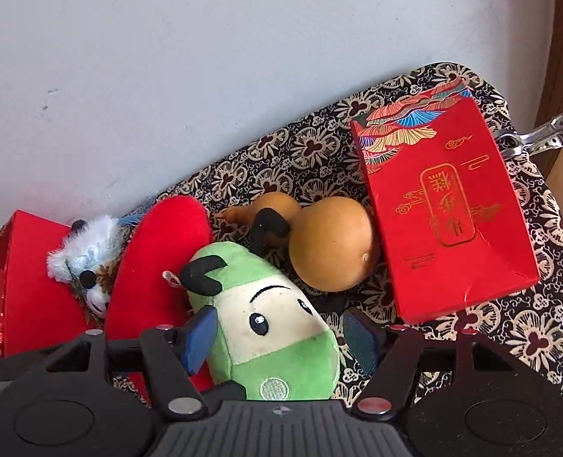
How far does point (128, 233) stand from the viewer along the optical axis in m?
0.333

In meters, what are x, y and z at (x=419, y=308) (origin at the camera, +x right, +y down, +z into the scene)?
(0.076, 0.044, 0.162)

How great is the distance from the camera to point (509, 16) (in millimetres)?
196

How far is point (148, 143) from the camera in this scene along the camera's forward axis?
311mm

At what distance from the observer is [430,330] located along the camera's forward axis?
18.8 centimetres

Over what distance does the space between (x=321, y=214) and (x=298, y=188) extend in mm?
82

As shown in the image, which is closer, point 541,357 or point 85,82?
point 541,357

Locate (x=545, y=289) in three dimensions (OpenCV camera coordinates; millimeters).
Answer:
(176, 39, 156)

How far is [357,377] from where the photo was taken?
7.75 inches

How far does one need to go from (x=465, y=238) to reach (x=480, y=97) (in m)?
0.142

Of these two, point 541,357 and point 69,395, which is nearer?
point 69,395

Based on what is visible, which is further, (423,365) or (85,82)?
(85,82)

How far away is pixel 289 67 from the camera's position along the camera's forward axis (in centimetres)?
25.4

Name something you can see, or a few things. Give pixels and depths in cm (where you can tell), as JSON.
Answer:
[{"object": "metal clip", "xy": [535, 139], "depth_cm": 18.5}, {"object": "panda toy", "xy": [85, 255], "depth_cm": 29.7}, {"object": "patterned cloth", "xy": [531, 333], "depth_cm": 15.3}, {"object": "green plush toy", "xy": [271, 320]}, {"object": "tan gourd", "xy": [332, 247], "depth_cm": 18.7}, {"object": "red gift bag", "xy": [449, 212], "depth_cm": 16.8}]

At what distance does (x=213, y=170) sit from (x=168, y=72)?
0.117 m

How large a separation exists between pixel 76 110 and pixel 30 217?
0.159 meters

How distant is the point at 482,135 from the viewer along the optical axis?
0.544 ft

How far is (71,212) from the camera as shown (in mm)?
388
